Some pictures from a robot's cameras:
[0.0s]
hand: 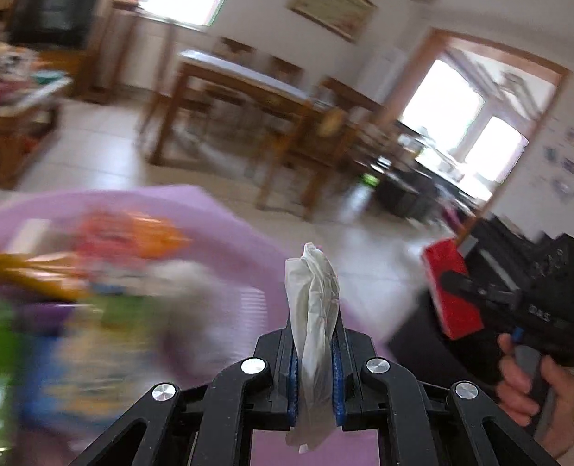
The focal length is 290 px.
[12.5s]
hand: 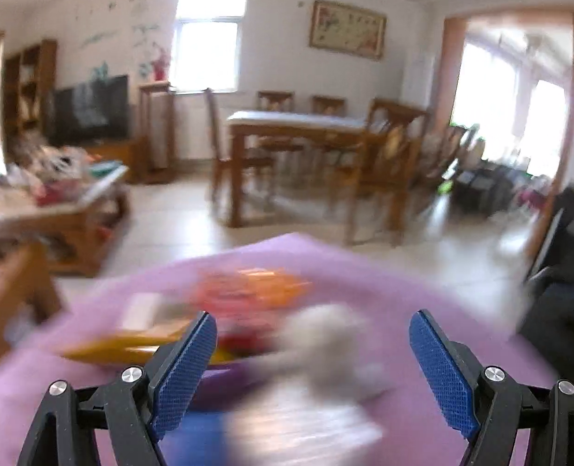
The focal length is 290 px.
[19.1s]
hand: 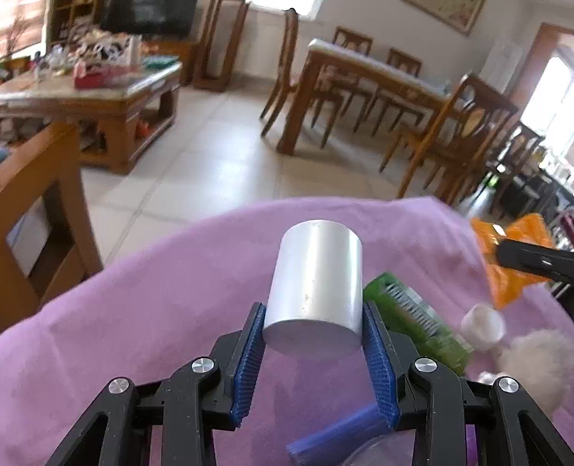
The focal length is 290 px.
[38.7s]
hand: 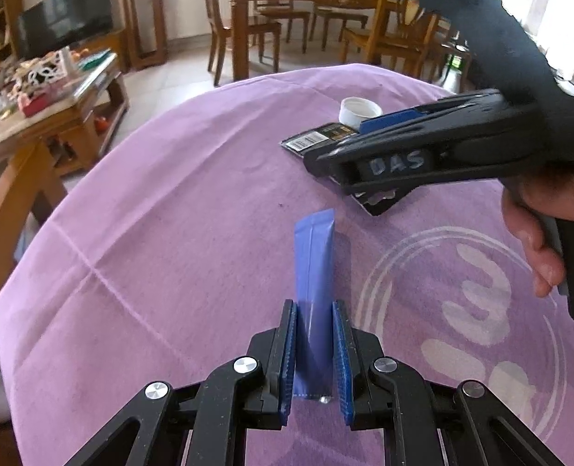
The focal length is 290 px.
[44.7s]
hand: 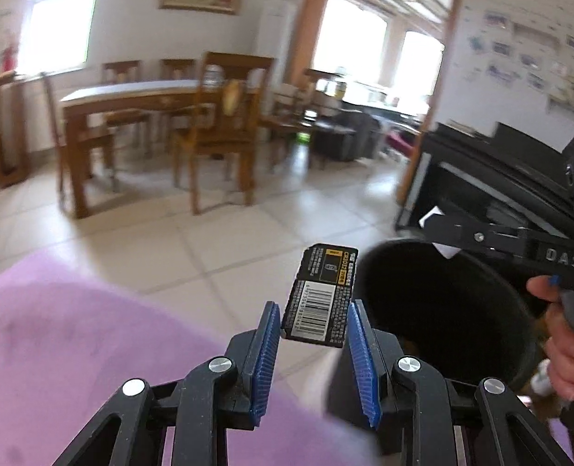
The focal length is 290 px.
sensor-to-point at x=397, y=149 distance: 2.6 m
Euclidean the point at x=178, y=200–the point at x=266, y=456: 2.0 m
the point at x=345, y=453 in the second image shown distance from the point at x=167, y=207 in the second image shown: 2.5 m
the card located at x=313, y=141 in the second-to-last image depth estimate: 0.2 m
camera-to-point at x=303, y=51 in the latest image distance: 3.1 m
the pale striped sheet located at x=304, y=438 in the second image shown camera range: 0.2 m
